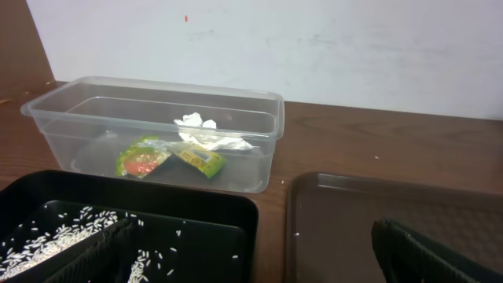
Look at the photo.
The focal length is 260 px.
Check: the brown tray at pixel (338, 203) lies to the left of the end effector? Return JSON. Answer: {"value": false}
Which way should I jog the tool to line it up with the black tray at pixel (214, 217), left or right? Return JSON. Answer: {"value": "left"}
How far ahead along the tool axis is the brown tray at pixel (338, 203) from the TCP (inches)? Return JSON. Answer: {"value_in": 7.7}
